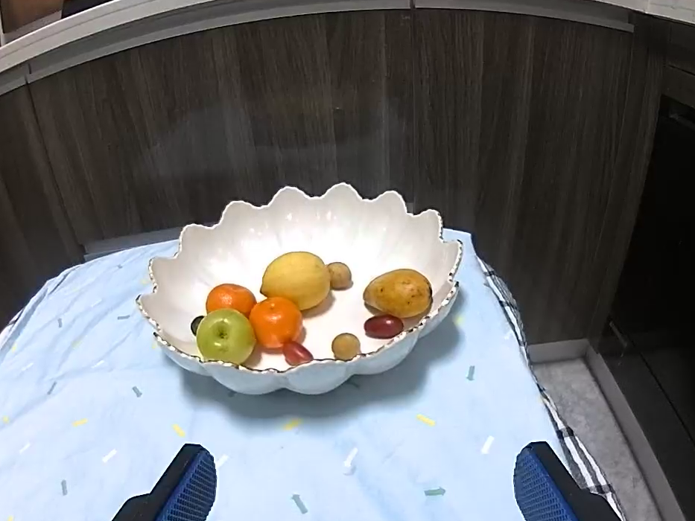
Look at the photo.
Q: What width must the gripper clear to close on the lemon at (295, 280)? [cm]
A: 6.2 centimeters.
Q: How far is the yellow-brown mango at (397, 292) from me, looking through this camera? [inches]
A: 14.7 inches.
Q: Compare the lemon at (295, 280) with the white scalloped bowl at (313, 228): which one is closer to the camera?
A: The lemon.
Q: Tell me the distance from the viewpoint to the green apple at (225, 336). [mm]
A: 351 millimeters.
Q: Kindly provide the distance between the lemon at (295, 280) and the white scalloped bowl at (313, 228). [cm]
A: 12.2 centimeters.
